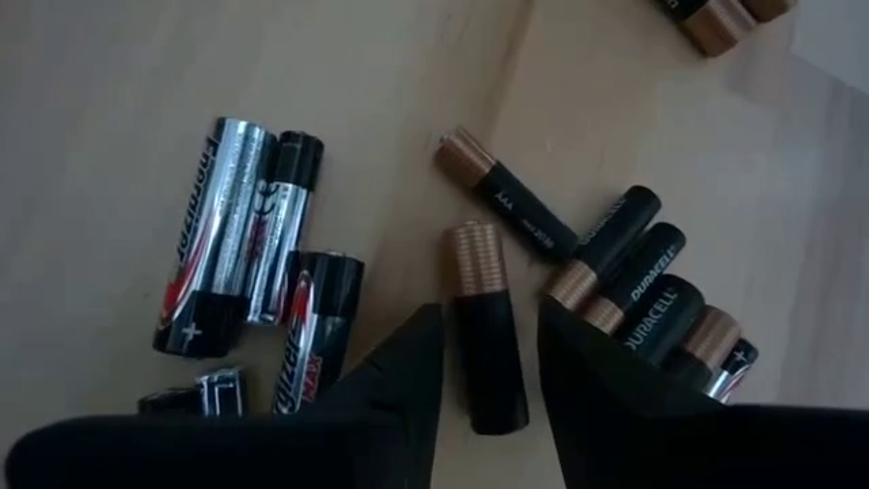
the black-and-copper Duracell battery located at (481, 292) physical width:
1.3 cm
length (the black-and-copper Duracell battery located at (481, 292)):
5.1 cm
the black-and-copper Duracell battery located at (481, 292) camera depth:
10.4 cm
